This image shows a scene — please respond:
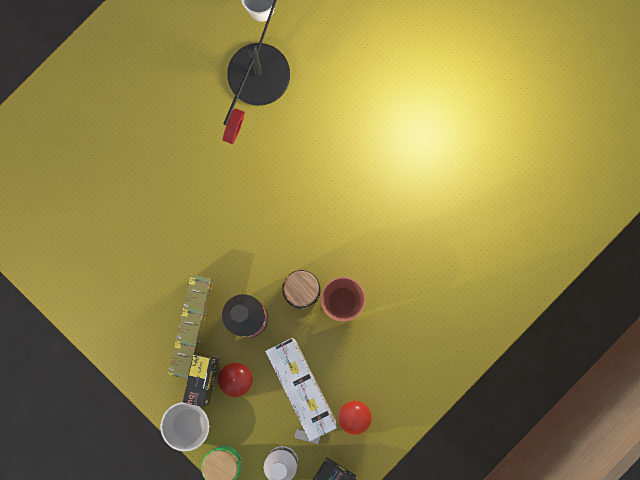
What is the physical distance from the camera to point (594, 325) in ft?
11.896

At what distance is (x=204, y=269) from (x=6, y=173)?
429 mm

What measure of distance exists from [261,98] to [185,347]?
1.662 ft

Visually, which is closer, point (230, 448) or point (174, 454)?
point (230, 448)

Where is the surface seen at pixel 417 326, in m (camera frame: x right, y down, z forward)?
(0.188, 0.167, 2.802)

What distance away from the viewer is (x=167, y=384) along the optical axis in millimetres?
2795

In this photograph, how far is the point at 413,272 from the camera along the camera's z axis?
281.0cm

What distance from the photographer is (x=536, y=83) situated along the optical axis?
2.838 m

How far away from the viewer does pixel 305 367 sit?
2.496 meters

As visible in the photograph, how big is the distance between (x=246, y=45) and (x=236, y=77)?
0.218ft

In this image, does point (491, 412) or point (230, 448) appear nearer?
point (230, 448)

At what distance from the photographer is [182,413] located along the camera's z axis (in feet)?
9.143

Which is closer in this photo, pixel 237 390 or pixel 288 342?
pixel 288 342

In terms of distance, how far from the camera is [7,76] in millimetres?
3684

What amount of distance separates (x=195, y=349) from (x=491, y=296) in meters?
0.577

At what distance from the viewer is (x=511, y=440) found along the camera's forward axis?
3604mm

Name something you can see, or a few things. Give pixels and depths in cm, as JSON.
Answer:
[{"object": "cup", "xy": [184, 426], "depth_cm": 278.5}]

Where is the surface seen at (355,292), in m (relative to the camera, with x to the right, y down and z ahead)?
(0.068, 0.100, 2.775)
